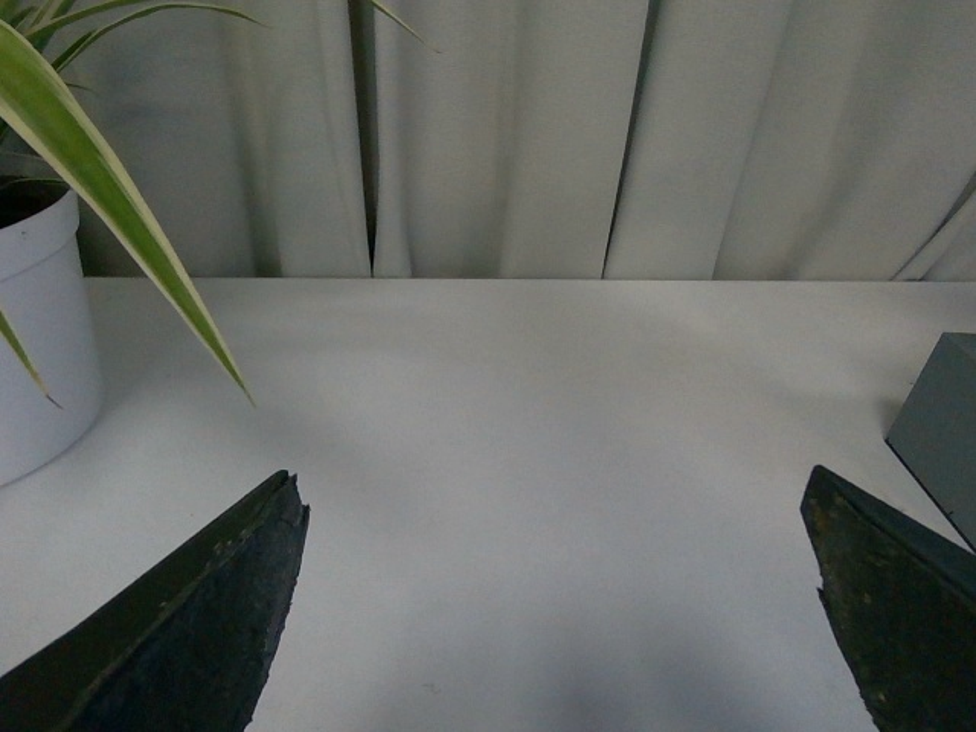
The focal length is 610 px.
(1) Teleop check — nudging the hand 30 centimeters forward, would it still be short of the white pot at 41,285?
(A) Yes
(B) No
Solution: (B)
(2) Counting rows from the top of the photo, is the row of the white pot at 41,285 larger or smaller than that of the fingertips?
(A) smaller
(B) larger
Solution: (A)
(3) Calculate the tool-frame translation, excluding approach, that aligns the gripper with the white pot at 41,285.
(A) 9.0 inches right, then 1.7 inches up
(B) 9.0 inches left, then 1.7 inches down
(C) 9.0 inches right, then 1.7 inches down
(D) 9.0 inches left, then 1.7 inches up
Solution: (B)
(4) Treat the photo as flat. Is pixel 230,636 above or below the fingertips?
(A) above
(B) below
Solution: (B)
